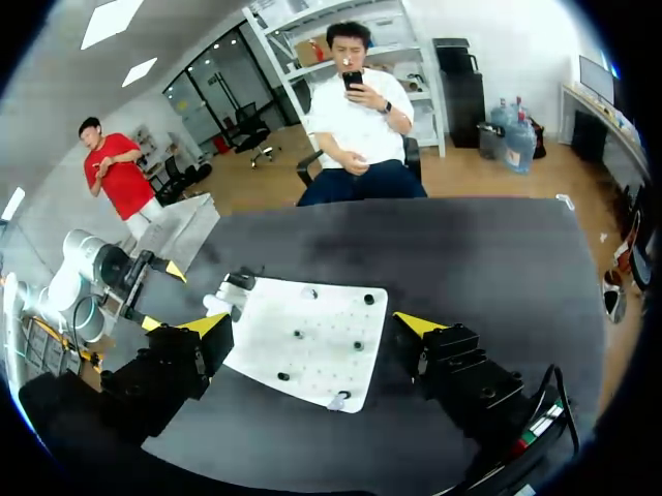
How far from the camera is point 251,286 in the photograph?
0.337 metres

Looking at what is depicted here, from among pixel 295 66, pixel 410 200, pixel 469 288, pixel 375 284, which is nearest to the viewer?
pixel 469 288

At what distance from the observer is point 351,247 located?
13.57 inches

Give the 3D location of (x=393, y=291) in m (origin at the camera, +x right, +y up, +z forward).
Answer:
(0.096, -0.066, 0.268)

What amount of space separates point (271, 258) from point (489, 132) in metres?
1.899

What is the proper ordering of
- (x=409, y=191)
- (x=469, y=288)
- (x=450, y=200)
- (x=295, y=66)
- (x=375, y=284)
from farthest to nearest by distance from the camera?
(x=295, y=66) → (x=409, y=191) → (x=450, y=200) → (x=375, y=284) → (x=469, y=288)

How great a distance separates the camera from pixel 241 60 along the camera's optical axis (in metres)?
2.734

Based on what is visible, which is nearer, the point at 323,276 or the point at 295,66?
the point at 323,276

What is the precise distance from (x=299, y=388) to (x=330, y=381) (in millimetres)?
40

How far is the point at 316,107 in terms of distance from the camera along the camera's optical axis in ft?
3.177

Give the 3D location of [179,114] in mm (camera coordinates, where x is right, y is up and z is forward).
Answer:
(-3056, 2787, 3474)

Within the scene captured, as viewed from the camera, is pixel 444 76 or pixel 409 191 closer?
pixel 409 191

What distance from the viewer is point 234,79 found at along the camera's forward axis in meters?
3.053

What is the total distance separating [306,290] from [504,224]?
1.065 ft

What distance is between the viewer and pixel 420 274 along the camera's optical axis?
0.268 metres

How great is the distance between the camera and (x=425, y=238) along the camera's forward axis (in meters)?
0.300

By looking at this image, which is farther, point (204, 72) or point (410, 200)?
point (204, 72)

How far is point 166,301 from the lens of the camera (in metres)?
0.440

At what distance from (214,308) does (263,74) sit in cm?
410.0

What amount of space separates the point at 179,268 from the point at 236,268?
191mm

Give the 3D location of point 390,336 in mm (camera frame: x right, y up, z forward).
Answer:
(84, -112, 231)

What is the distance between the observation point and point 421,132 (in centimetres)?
167.2

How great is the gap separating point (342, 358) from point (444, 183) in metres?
1.593
